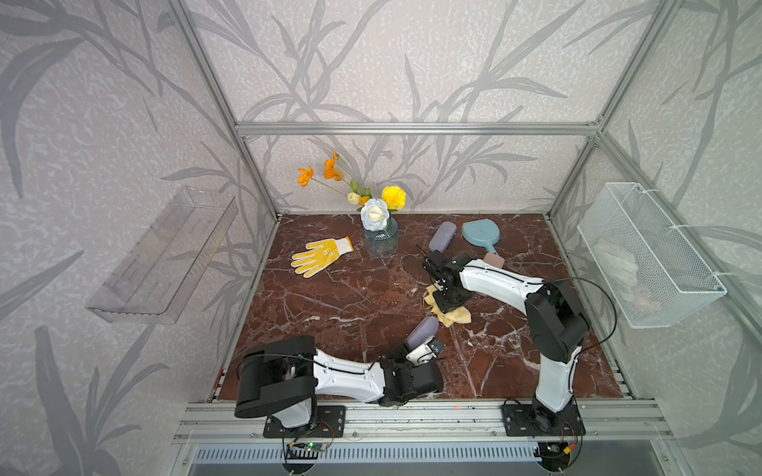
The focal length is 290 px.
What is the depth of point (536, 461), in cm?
70.0
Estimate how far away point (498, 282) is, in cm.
59.0
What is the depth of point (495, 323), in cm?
92.9
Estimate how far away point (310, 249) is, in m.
1.115
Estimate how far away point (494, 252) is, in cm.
109.4
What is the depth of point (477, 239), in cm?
111.9
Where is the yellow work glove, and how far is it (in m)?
(319, 254), 1.095 m
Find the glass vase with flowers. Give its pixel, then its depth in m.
(379, 224), 0.780 m
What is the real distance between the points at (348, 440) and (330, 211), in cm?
84.6
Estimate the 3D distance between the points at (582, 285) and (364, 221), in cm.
84.4
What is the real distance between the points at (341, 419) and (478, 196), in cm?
92.9
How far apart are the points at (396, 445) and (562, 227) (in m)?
1.020
